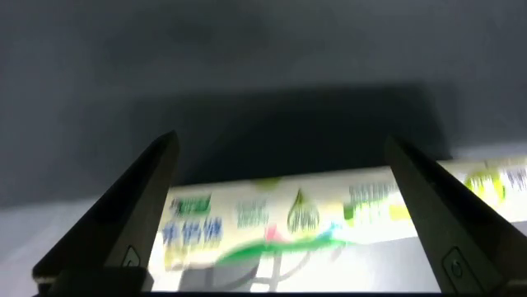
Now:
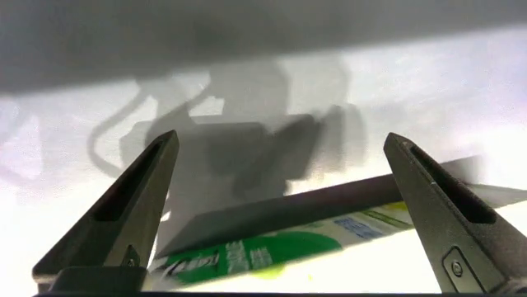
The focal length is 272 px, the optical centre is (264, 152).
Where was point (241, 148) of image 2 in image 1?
hidden
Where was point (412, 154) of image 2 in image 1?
on the gripper
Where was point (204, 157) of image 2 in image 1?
hidden
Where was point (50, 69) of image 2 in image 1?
[86, 176]
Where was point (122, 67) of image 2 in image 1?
hidden
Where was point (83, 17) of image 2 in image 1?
[118, 132]
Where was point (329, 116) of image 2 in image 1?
hidden
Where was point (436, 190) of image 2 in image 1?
on the gripper
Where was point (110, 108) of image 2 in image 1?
hidden
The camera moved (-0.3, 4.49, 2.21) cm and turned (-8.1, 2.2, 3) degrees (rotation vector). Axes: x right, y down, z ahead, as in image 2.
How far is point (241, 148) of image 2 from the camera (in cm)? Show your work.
Same point in image 1: hidden, so can't triangulate
Depth by eye ≈ 17.7 cm
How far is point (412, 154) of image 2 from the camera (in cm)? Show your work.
Same point in image 1: it moves with the camera, so can't triangulate
Depth by eye ≈ 10.4 cm
